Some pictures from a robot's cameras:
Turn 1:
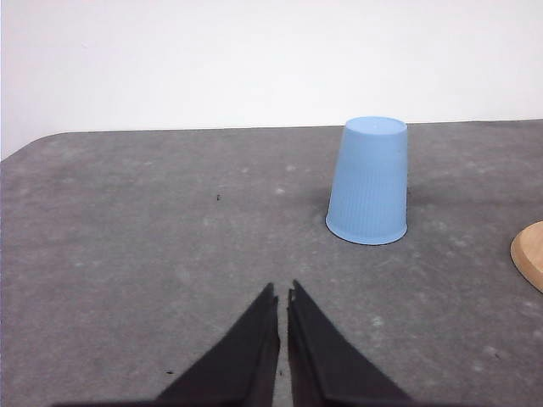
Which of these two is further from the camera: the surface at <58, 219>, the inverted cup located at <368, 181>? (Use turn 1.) surface at <58, 219>
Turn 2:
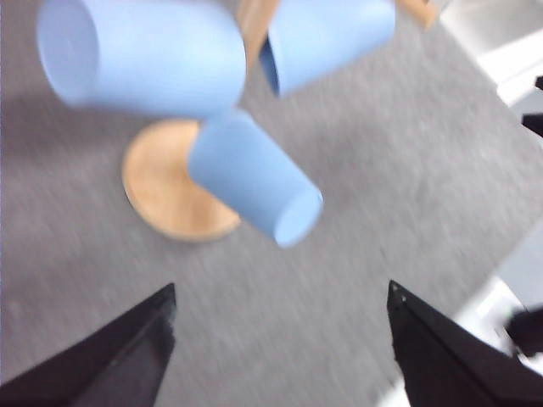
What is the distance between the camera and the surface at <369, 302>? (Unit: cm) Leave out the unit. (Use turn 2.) 49.8
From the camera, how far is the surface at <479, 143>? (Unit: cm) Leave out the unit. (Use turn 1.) 62.6
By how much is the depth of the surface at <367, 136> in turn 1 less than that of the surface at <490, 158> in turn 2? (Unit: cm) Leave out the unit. 38.6
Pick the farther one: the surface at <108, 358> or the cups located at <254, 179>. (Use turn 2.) cups located at <254, 179>
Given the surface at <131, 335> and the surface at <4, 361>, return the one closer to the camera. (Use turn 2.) surface at <131, 335>
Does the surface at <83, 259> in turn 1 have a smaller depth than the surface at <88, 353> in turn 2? no
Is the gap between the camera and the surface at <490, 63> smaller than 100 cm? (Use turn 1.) yes
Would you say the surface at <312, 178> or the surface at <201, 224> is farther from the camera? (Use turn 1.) surface at <312, 178>
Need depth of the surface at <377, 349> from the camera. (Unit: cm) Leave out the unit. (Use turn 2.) 47.4
